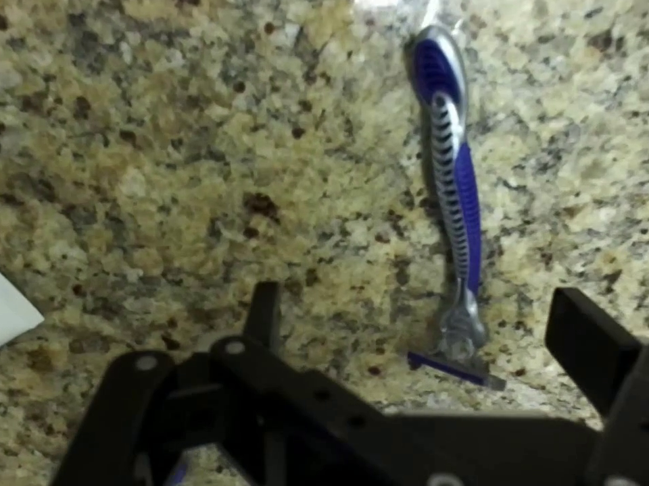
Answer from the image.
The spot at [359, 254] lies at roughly 18.4 centimetres from the camera.
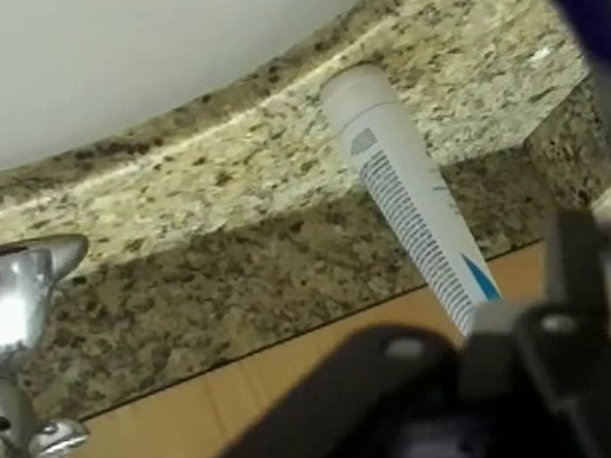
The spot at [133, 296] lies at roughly 65.2 centimetres from the camera.
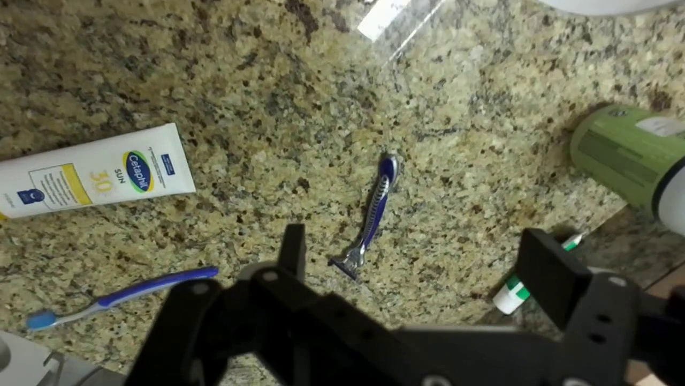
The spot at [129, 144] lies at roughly 29.6 centimetres from the camera.
